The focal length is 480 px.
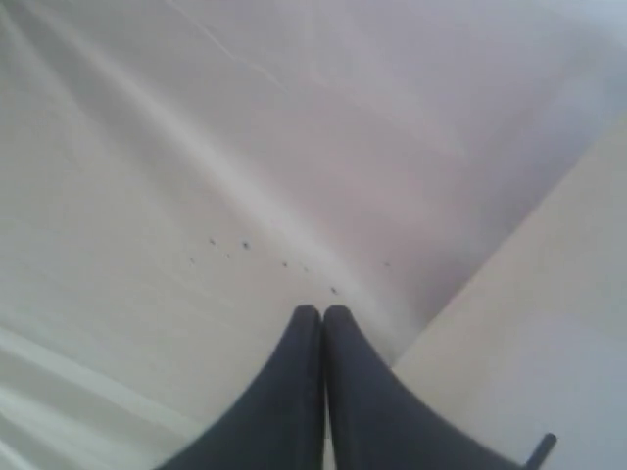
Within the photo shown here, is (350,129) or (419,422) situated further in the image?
(350,129)

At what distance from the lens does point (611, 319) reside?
1.387 ft

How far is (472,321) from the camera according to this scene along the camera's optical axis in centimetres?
64.0

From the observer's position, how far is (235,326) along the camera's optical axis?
96.6 cm

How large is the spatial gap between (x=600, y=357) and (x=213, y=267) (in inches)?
26.53

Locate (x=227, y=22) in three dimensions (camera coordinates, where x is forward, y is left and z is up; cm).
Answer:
(76.6, 13.4, 30.3)

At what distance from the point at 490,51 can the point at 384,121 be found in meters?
0.183

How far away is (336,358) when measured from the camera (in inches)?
3.58

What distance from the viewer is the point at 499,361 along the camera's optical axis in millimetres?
534

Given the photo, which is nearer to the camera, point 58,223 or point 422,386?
point 422,386

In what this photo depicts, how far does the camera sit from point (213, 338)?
984 mm

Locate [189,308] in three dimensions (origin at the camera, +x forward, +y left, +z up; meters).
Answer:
(0.968, 0.246, -0.191)

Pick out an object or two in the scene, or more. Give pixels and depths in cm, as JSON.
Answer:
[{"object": "draped white backdrop", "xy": [197, 147], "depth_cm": 84.5}]

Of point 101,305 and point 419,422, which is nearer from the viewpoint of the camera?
point 419,422

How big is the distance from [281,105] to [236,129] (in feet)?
0.295

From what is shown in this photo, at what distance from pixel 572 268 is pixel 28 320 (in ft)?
3.450

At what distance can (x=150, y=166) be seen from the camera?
877 mm

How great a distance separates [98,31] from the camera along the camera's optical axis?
808mm
